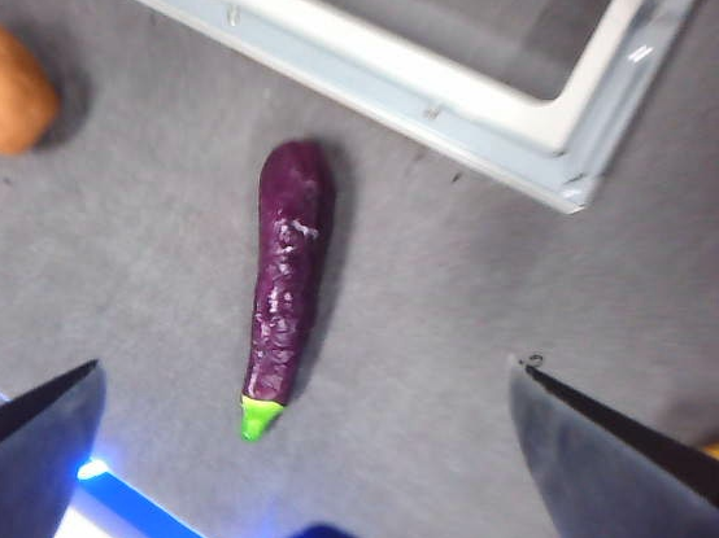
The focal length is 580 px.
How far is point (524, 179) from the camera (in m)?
0.291
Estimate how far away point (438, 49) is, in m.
0.343
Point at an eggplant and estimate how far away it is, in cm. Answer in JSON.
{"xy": [296, 192], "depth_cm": 31.4}
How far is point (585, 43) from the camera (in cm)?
33.1
